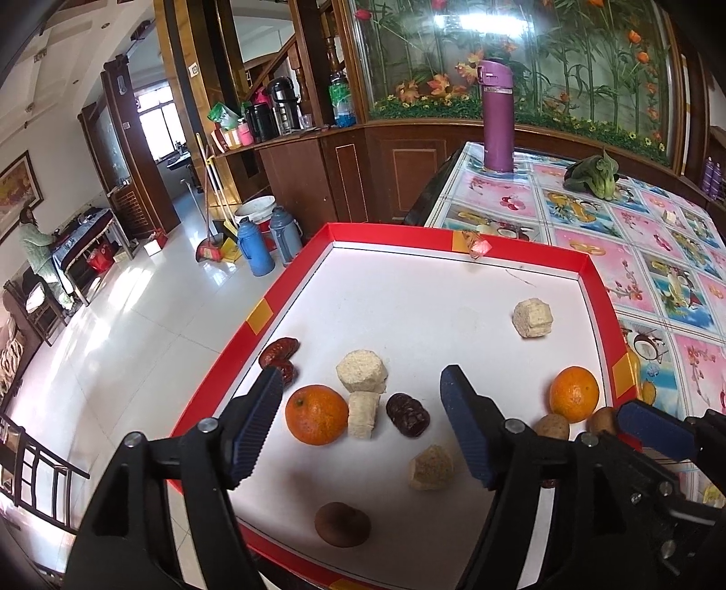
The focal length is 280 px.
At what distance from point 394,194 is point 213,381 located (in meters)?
1.470

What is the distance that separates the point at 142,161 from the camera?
2.160 m

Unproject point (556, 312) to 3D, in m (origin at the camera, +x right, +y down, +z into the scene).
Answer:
(0.155, 0.011, 0.181)

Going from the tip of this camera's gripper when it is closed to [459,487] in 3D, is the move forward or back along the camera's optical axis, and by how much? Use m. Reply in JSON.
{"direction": "back", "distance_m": 0.019}

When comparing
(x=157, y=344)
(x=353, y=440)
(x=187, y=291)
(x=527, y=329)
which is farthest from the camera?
(x=187, y=291)

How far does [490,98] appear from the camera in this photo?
364 millimetres

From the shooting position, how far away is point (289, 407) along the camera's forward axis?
5.18 inches

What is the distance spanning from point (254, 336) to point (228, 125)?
5.700ft

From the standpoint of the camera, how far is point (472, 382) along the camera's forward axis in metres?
0.155

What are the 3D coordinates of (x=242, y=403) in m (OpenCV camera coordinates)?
(-0.040, 0.035, 0.084)

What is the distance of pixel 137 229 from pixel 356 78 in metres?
3.432

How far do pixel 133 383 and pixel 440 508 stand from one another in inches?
66.30

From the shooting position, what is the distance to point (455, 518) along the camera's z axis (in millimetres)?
100

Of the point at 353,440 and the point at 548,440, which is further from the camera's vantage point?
the point at 353,440

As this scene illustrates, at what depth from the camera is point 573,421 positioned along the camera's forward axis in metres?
0.108

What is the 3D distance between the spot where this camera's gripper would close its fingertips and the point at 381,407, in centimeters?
3.9

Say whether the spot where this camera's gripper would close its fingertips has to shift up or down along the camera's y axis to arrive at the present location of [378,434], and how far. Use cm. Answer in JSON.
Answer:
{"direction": "down", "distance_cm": 4.0}

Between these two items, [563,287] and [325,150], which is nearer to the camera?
[563,287]

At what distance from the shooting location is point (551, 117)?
0.870 meters

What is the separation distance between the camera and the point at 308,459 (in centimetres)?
13.5

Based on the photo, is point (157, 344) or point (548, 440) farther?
point (157, 344)

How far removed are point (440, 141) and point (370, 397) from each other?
1.338 metres

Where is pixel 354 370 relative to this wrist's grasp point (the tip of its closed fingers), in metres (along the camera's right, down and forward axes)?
(-0.003, 0.006, 0.027)

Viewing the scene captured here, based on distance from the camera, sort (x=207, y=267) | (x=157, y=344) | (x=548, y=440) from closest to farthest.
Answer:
(x=548, y=440) → (x=157, y=344) → (x=207, y=267)

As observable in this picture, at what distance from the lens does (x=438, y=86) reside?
98.0 centimetres

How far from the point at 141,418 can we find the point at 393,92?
203.1 centimetres

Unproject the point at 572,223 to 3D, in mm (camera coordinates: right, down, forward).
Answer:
(292, -103, 292)
